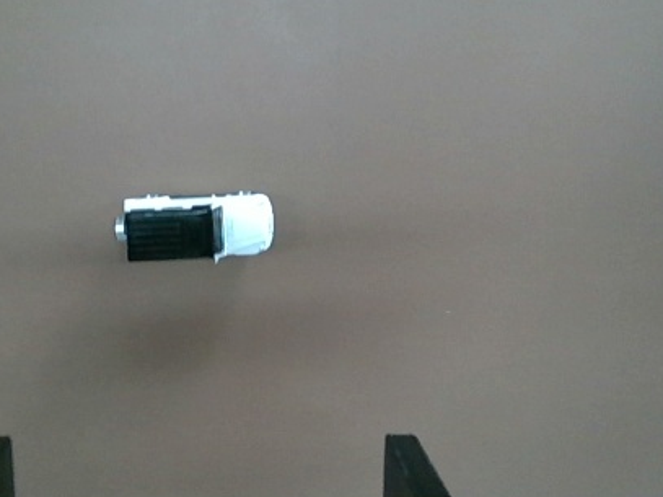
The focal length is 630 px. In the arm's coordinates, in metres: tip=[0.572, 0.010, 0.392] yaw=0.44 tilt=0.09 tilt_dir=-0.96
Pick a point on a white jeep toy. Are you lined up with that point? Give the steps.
White jeep toy: at (197, 227)
Where the gripper would land: (220, 209)
Gap right in the image ≈ -0.019 m
Gap up in the image ≈ -0.012 m
Image right, in the arm's axes = (cos(yaw), sin(yaw)) = (cos(0.44), sin(0.44)) = (0.905, 0.426)
Image up, in the arm's axes = (-sin(yaw), cos(yaw)) = (-0.426, 0.905)
Move = gap right × image right + gap up × image up = -0.019 × (0.905, 0.426) + (-0.012) × (-0.426, 0.905) = (-0.012, -0.019) m
New position = tip + move = (0.572, 0.010) + (-0.012, -0.019) = (0.560, -0.009) m
Distance to move = √((-0.012)² + (-0.019)²) = 0.022 m
Lined up (within 0.02 m)? 0.022 ≥ 0.02, so no
